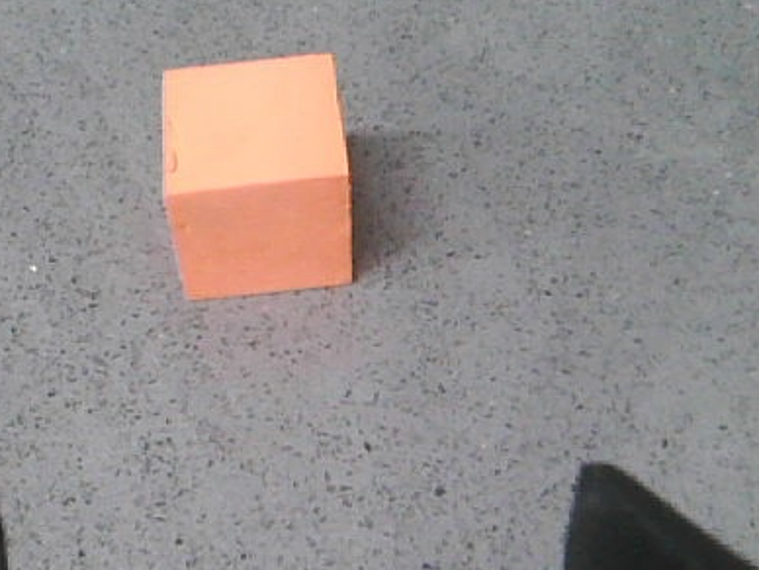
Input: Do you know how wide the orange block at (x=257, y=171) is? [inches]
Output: 2.3 in
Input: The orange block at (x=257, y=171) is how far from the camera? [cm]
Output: 30.9 cm
